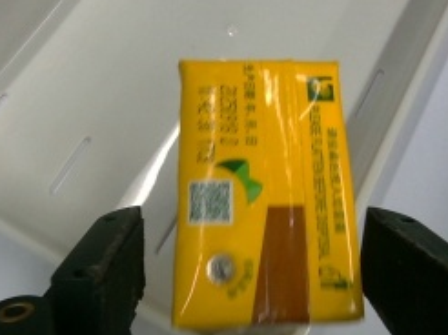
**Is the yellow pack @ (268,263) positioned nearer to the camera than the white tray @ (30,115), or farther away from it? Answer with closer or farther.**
closer

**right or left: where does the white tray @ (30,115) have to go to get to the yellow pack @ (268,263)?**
right

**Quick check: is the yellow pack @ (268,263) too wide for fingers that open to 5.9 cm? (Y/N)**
N

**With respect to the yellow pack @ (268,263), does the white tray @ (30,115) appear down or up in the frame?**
up

